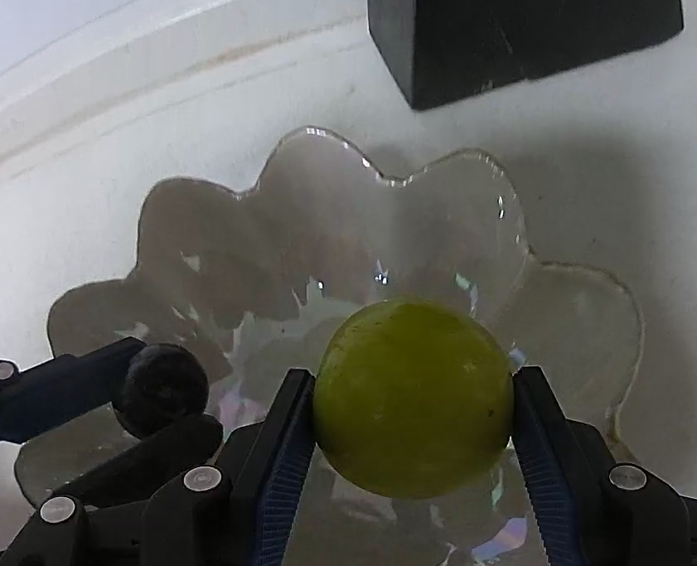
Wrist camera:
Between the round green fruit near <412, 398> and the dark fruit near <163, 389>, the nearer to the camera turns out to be the round green fruit.
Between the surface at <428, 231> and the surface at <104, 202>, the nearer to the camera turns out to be the surface at <428, 231>.
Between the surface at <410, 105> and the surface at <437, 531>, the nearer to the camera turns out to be the surface at <437, 531>.
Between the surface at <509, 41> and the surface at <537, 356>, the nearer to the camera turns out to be the surface at <537, 356>.
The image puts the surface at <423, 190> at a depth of 166 mm.
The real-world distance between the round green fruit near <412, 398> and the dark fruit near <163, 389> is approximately 73 mm.
